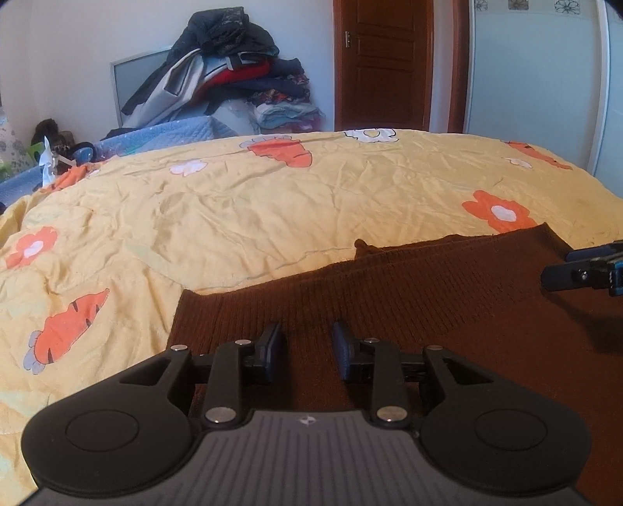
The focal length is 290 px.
From the camera's viewpoint, the closer of the garment at (409,296) and the wooden door at (384,62) is the garment.
The photo places pixel (145,111) at a depth of 1.36 m.
Pixel (351,94) lies at roughly 2.02 m from the camera.
Between the yellow quilt at (273,202) and pixel (227,119), the object deeper in the scene is pixel (227,119).
Along the camera's viewing axis, pixel (280,444) is 0.05 m out.
From the viewpoint of this photo, pixel (363,88) is 2.00 m away.
From where the picture was taken, pixel (167,302) is about 0.18 m away.
The distance from the garment at (409,296) to pixel (280,444) is 0.13 m.
